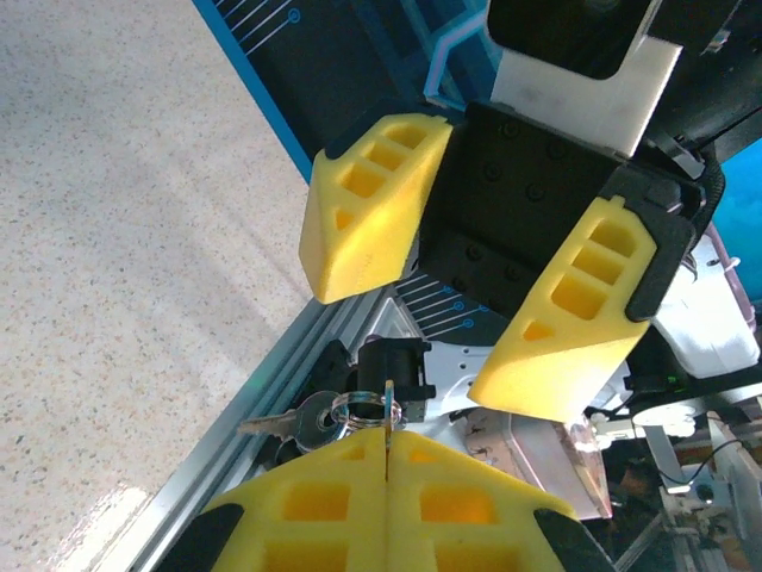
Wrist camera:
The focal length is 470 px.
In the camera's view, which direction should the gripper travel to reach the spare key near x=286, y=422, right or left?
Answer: left
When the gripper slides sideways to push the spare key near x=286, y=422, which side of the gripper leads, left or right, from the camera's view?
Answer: left
